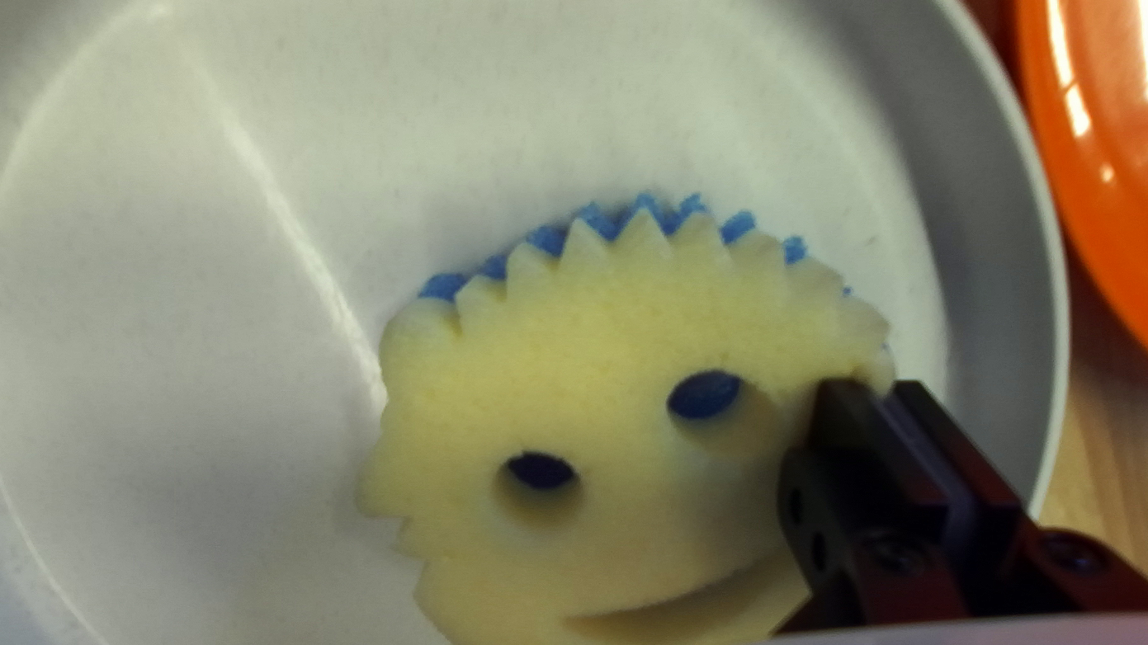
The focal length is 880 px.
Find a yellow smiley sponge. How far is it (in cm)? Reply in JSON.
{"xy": [601, 379], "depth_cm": 15.4}
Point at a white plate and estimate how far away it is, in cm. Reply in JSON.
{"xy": [172, 171], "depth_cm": 17.9}
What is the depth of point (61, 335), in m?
0.192
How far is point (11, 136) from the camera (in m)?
0.173
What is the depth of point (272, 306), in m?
0.191
